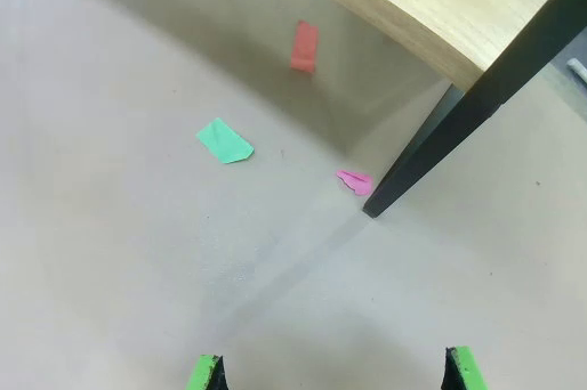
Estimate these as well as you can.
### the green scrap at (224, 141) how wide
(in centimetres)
Somewhere near 2.2 centimetres.

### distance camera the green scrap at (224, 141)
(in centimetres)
The depth is 26.7 centimetres.

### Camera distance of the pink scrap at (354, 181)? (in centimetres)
Somewhere near 27.1 centimetres.

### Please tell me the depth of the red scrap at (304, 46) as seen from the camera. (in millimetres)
It's roughly 287 millimetres from the lens.

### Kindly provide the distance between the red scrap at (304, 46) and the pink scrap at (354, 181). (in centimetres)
It's about 11.2 centimetres.

